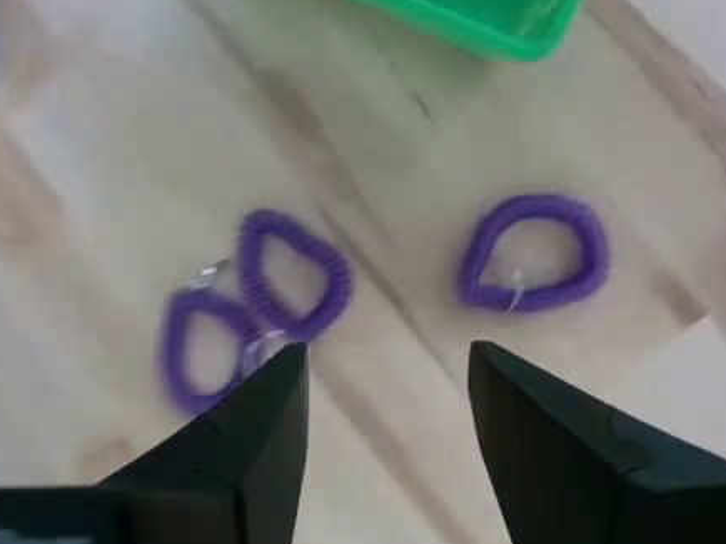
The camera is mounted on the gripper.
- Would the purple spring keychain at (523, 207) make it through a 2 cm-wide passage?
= No
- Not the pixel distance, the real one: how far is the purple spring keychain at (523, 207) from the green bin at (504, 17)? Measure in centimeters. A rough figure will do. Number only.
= 7
